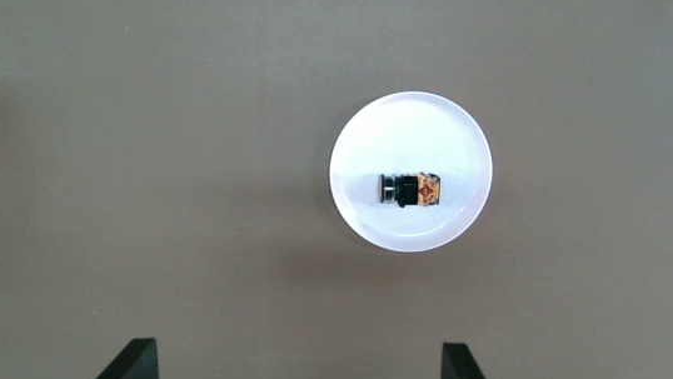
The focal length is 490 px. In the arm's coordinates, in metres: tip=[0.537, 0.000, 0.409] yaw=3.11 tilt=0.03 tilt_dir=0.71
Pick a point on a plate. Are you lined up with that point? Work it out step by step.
Plate: pixel (412, 131)
Where the gripper would land: (330, 183)
Error right in the picture ~ 0.094 m
Error up in the picture ~ 0.058 m
Picture right, in the arm's axes = (cos(yaw), sin(yaw)) = (cos(3.11), sin(3.11)) = (-1.000, 0.032)
Picture up, in the arm's axes = (-sin(yaw), cos(yaw)) = (-0.032, -1.000)
Move = error right * picture right + error up * picture up = 0.094 * (-1.000, 0.032) + 0.058 * (-0.032, -1.000) = (-0.096, -0.055) m
Goal = tip + move = (0.537, 0.000) + (-0.096, -0.055) = (0.441, -0.055) m
Distance to move = sqrt((-0.096)**2 + (-0.055)**2) = 0.111 m
Lined up (within 0.02 m)? 0.111 >= 0.02, so no
